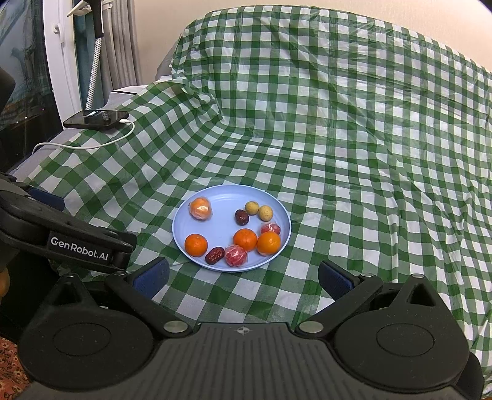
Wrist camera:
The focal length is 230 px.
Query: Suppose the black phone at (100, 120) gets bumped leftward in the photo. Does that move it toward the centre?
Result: no
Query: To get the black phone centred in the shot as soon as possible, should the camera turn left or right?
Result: left
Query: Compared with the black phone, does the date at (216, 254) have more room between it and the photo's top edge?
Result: yes
